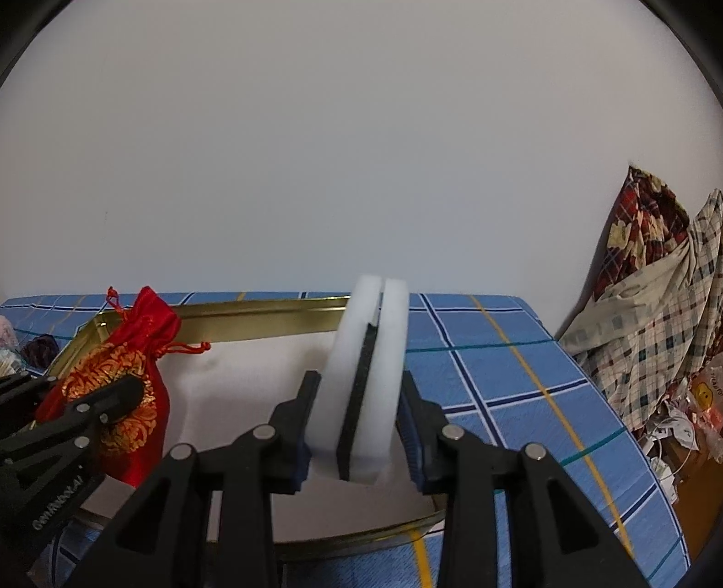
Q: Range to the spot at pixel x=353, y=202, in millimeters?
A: 319 mm
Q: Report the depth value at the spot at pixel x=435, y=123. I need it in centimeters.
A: 27.9 cm
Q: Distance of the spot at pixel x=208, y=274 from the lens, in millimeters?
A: 337 mm
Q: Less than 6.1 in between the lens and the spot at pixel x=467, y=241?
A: no
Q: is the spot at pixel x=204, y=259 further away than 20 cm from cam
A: yes
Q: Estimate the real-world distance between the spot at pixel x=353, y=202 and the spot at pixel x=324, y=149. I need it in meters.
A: 0.072 m
